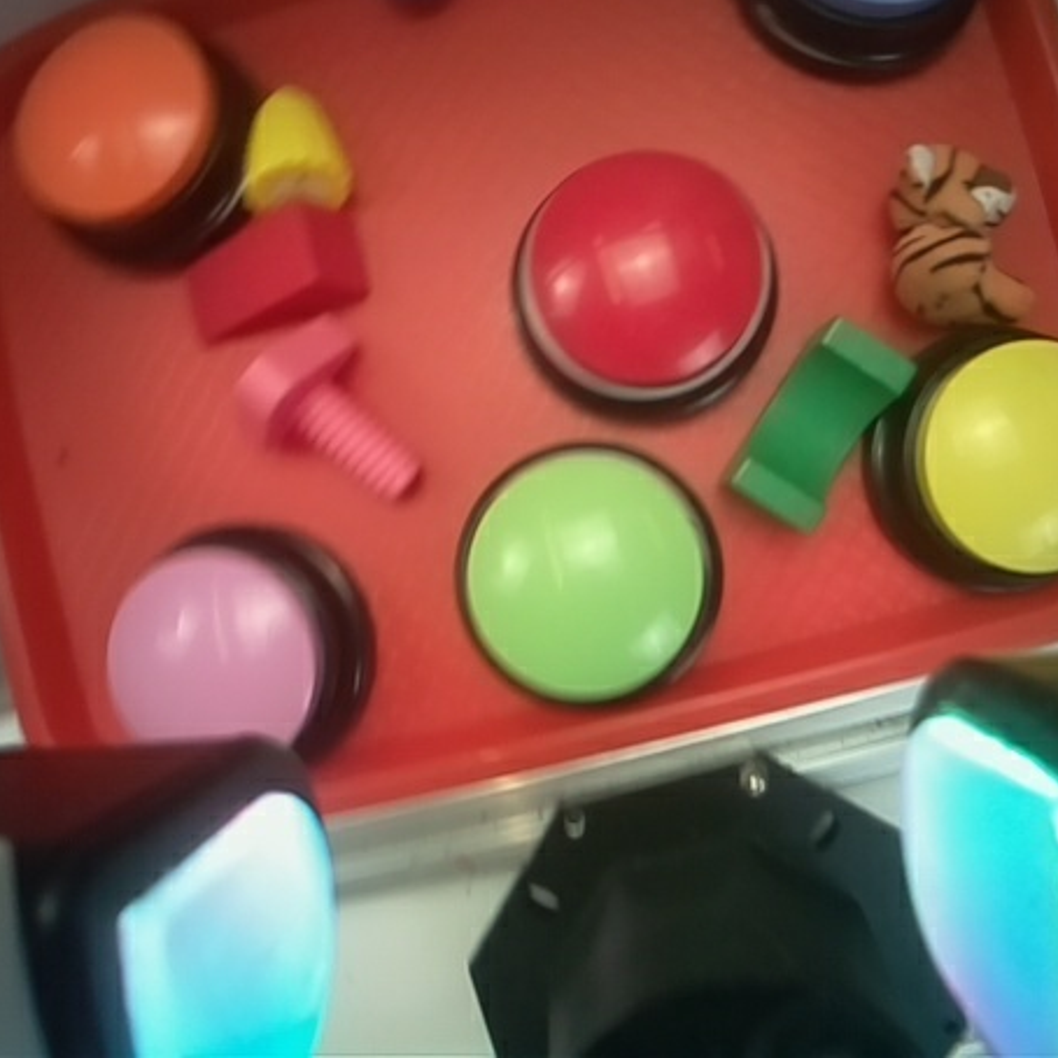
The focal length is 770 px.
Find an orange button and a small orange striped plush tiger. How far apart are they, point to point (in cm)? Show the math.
Orange button: pixel (115, 124), depth ≈ 23.5 cm
Small orange striped plush tiger: pixel (949, 196), depth ≈ 22.4 cm
Difference in the image plane ≈ 26.4 cm
Depth difference = 23.5 - 22.4 = 1.1 cm
Distance = sqrt(difference in the image plane^2 + depth difference^2) = sqrt(26.4^2 + 1.1^2) = 26.4 cm
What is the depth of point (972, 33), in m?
0.261
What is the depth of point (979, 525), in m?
0.227
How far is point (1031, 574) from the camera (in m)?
0.231
